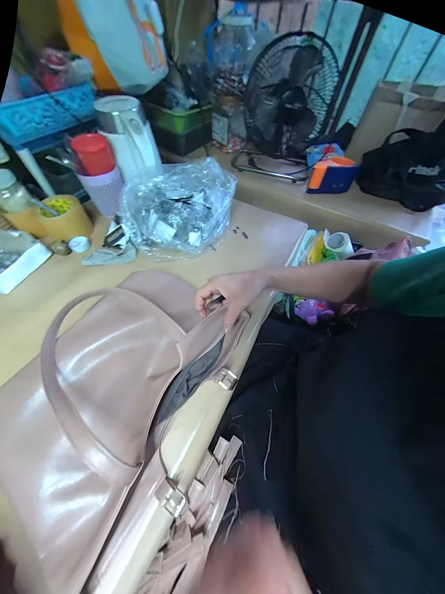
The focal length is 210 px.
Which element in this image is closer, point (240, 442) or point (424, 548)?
point (424, 548)

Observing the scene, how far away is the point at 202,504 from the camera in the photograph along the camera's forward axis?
1.107 ft

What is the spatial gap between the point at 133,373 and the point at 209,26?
1.407 metres

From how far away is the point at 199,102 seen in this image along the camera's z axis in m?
0.756

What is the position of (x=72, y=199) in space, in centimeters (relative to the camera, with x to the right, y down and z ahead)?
(-37.9, -24.6, 52.3)

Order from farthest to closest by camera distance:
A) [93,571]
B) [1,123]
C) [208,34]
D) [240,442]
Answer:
1. [208,34]
2. [1,123]
3. [240,442]
4. [93,571]

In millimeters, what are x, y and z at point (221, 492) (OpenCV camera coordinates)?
(-2, 325, 346)

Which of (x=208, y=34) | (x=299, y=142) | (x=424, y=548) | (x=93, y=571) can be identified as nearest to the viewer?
(x=424, y=548)

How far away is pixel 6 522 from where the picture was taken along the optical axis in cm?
25.6

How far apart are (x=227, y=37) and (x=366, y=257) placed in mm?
915

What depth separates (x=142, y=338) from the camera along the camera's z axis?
36.9cm

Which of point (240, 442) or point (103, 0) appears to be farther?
point (103, 0)

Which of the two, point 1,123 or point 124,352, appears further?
point 1,123

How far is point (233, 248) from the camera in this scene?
0.550 m

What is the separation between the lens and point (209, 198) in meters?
0.529

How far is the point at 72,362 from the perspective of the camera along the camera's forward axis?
0.327m

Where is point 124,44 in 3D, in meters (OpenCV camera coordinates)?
(-0.236, -0.608, 0.499)

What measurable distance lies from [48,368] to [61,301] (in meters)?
0.206

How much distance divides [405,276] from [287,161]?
0.758 meters

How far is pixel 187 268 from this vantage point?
0.502 metres

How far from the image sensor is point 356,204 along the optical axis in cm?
70.3

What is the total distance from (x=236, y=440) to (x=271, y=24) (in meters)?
1.858

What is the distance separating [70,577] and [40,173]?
0.710 m
